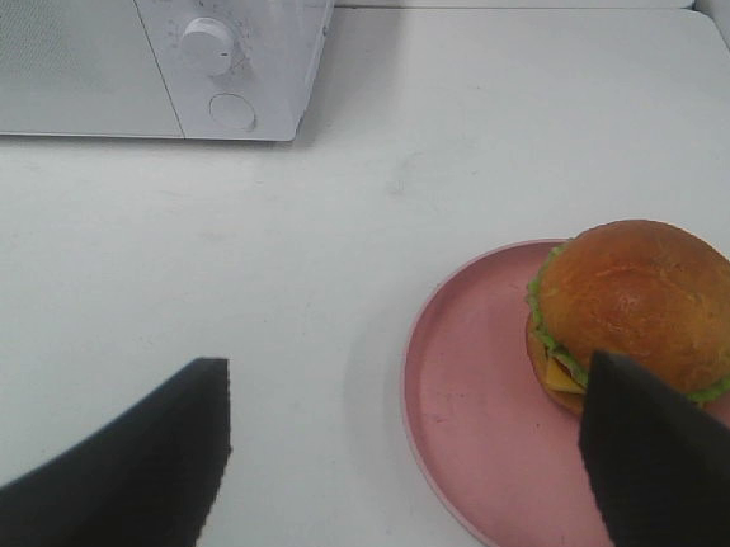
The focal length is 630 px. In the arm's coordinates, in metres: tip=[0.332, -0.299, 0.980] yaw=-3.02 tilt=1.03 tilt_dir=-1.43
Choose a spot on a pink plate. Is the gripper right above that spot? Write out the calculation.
Pink plate: at (481, 415)
Going straight down, the gripper lands: below the picture
Gap right in the picture ≈ 0.044 m
Gap up in the picture ≈ 0.100 m
Picture right, in the arm's axes = (cos(yaw), sin(yaw)) = (cos(-3.02), sin(-3.02)) = (-0.993, -0.121)
Picture up, in the arm's axes = (-sin(yaw), cos(yaw)) = (0.121, -0.993)
Move = gap right × picture right + gap up × picture up = 0.044 × (-0.993, -0.121) + 0.100 × (0.121, -0.993) = (-0.032, -0.105) m
New position = tip + move = (0.332, -0.299) + (-0.032, -0.105) = (0.300, -0.404) m
Distance to move = √((-0.032)² + (-0.105)²) = 0.110 m
Lined up (within 0.02 m)? 0.110 ≥ 0.02, so no
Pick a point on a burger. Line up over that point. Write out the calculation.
Burger: at (643, 303)
Going straight down, the gripper lands: below the picture
Gap right in the picture ≈ 0.112 m
Gap up in the picture ≈ 0.111 m
Picture right, in the arm's axes = (cos(yaw), sin(yaw)) = (cos(-3.02), sin(-3.02)) = (-0.993, -0.121)
Picture up, in the arm's axes = (-sin(yaw), cos(yaw)) = (0.121, -0.993)
Move = gap right × picture right + gap up × picture up = 0.112 × (-0.993, -0.121) + 0.111 × (0.121, -0.993) = (-0.098, -0.124) m
New position = tip + move = (0.332, -0.299) + (-0.098, -0.124) = (0.234, -0.423) m
Distance to move = √((-0.098)² + (-0.124)²) = 0.158 m
Lined up before the move (within 0.02 m)? 0.158 ≥ 0.02, so no
